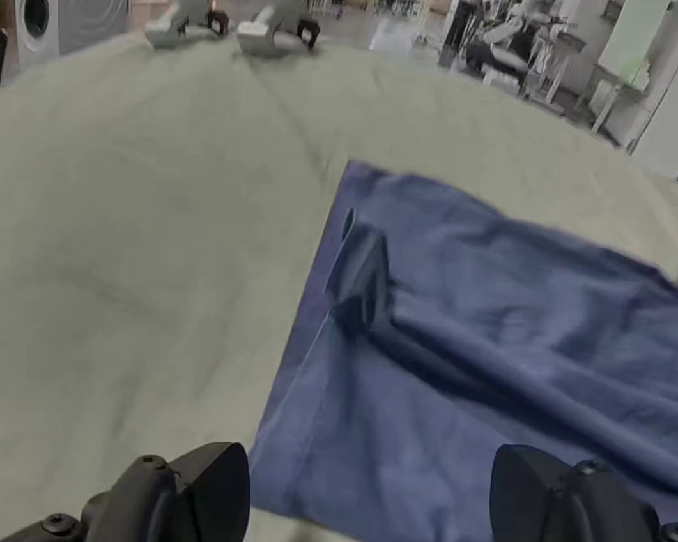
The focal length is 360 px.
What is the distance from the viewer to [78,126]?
1.096ft

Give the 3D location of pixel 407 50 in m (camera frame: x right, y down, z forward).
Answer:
(0.737, -2.584, 3.683)

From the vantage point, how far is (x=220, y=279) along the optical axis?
0.704 feet

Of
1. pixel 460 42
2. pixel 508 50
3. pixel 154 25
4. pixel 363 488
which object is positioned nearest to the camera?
pixel 363 488

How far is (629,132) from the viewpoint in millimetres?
2737

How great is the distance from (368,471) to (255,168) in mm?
256

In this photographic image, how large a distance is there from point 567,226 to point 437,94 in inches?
15.20

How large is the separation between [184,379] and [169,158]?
0.222m

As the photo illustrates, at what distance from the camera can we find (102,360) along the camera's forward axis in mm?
162

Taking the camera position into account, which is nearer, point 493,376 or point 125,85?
point 493,376

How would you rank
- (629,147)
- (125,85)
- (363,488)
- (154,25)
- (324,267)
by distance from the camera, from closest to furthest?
(363,488), (324,267), (125,85), (154,25), (629,147)

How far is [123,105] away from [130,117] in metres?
0.050

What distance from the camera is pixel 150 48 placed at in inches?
23.42

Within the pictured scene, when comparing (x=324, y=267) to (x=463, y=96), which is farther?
(x=463, y=96)

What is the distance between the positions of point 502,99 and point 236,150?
692 mm

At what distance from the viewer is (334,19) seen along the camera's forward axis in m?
4.445

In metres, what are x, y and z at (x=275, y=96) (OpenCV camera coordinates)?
(-0.087, -0.231, 0.445)

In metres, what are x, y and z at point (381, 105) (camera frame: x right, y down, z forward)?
(0.057, -0.240, 0.486)

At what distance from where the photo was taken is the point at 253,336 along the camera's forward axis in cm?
19.0

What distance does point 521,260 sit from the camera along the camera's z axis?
27.3 centimetres

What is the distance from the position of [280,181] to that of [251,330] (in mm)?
151

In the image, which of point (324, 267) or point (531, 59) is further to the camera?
point (531, 59)

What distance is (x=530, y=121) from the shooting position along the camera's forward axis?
64.9 centimetres
